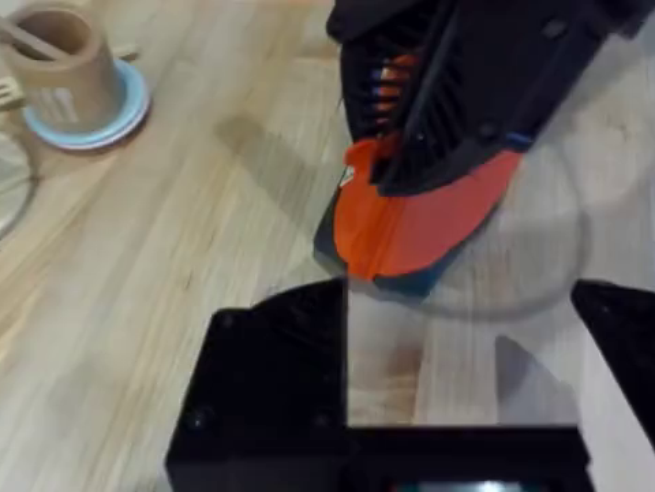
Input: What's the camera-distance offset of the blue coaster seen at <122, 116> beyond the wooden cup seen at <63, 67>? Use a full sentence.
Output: The blue coaster seen at <122, 116> sits deeper in the scene than the wooden cup seen at <63, 67>, by 52 mm.
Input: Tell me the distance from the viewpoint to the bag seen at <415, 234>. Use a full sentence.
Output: The distance from the camera to the bag seen at <415, 234> is 259 mm.
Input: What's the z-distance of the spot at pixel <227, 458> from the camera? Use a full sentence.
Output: The depth at the spot at pixel <227, 458> is 104 mm.
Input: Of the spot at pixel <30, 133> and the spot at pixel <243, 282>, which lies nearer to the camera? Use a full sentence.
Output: Looking at the spot at pixel <30, 133> and the spot at pixel <243, 282>, what sits nearer the lens is the spot at pixel <243, 282>.
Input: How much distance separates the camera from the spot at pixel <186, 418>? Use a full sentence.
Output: The z-distance from the camera to the spot at pixel <186, 418> is 116 mm.
